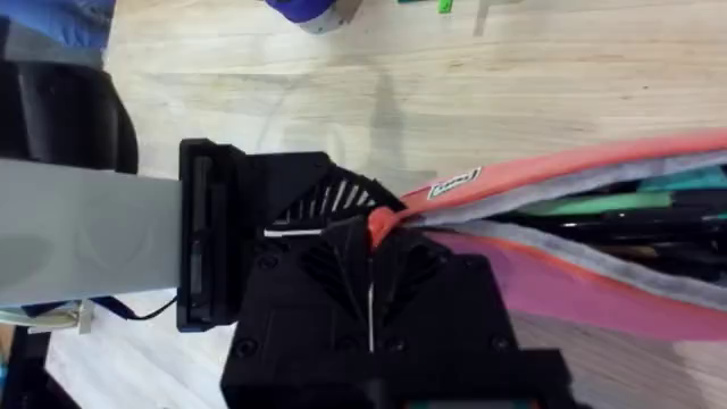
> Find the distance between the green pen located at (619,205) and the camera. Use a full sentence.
The photo places the green pen located at (619,205) at a depth of 190 millimeters.
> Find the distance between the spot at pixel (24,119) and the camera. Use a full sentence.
The photo places the spot at pixel (24,119) at a depth of 178 millimeters.
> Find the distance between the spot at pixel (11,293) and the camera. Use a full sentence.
The photo places the spot at pixel (11,293) at a depth of 154 millimeters.
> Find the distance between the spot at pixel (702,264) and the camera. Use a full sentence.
The photo places the spot at pixel (702,264) at a depth of 195 millimeters.
